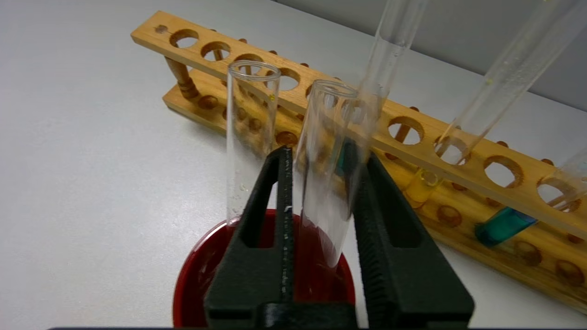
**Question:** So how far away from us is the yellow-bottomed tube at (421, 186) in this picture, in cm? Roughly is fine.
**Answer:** Its depth is about 21 cm.

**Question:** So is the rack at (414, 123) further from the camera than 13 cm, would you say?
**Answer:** Yes.

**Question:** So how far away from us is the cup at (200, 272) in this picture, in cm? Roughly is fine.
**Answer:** 14 cm, roughly.

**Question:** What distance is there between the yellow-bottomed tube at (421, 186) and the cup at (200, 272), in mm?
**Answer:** It's about 157 mm.

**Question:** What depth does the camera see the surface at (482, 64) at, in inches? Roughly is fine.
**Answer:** I'd estimate 13 in.

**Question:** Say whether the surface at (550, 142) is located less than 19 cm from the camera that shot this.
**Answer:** No.

